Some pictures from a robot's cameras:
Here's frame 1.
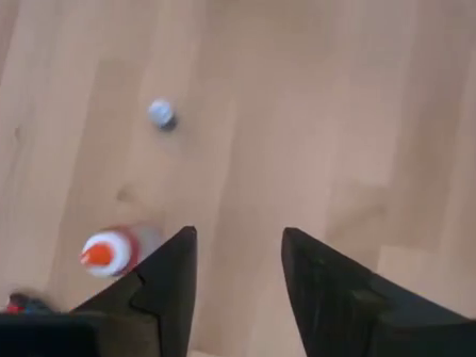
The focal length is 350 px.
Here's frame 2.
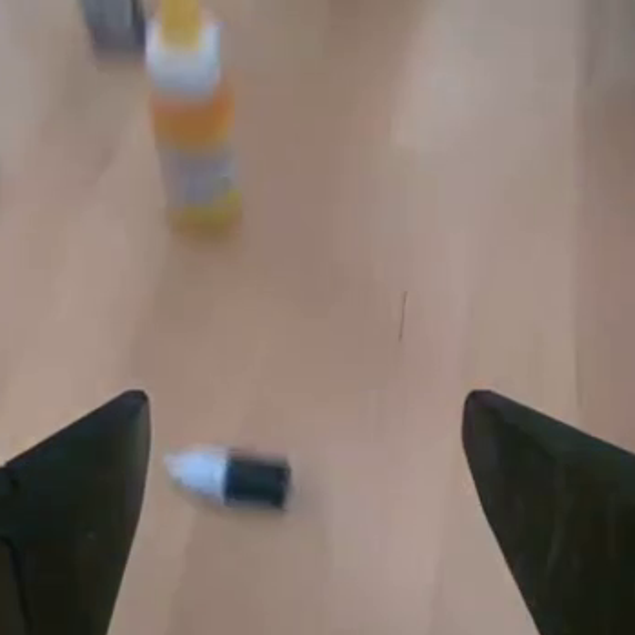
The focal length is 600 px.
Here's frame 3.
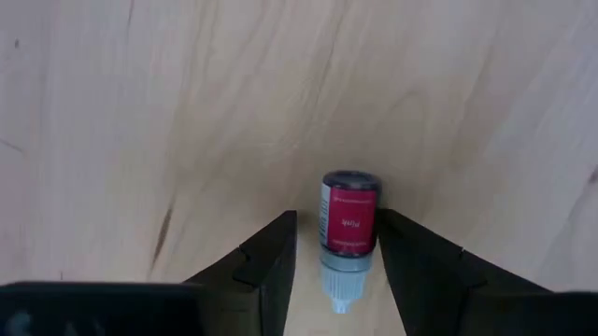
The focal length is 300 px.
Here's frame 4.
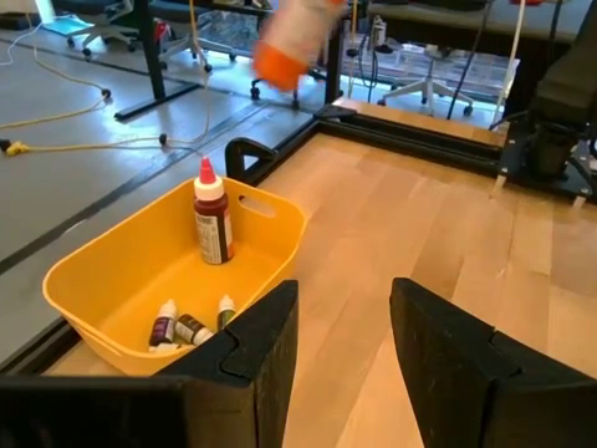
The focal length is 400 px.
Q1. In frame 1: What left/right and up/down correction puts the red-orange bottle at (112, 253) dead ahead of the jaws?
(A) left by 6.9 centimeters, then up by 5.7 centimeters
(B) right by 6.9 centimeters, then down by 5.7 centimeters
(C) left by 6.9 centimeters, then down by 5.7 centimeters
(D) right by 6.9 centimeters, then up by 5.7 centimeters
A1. C

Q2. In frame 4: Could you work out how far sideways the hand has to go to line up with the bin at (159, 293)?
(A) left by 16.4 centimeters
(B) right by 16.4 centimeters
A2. A

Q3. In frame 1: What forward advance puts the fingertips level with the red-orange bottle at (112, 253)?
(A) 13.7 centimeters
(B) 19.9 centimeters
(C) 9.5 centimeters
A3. C

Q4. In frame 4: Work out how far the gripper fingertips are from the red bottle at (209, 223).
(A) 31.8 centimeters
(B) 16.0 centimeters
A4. A

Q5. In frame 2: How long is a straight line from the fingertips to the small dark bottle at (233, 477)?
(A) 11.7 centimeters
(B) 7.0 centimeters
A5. A

